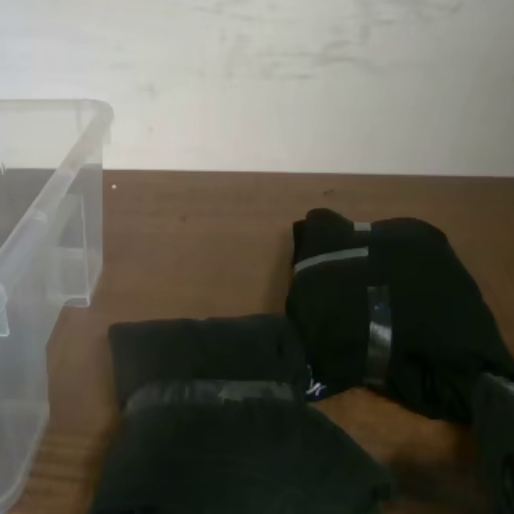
the black garment seen at (447,346) left/right of gripper ... right
the dark cloth seen at (244,348) side relative to gripper (left/right) ... right
